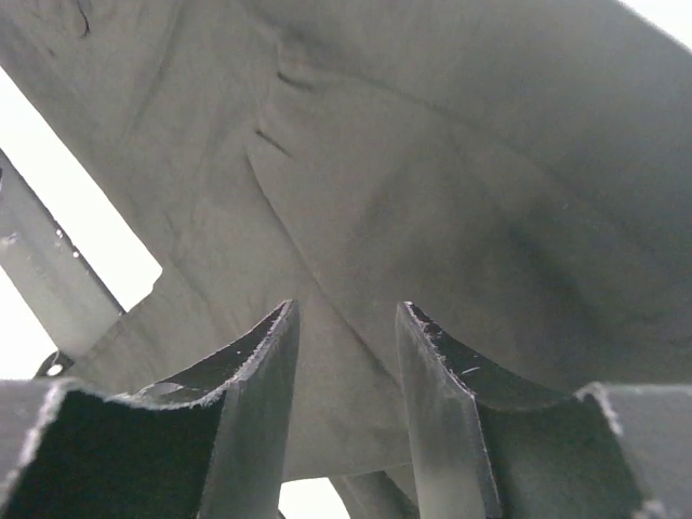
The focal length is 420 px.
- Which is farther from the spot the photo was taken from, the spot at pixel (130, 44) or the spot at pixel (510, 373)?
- the spot at pixel (130, 44)
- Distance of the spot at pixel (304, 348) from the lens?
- 247 mm
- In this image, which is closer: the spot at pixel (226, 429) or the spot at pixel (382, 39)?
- the spot at pixel (226, 429)
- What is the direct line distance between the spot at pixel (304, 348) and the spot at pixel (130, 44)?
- 225 mm
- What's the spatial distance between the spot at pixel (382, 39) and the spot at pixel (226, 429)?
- 177 mm
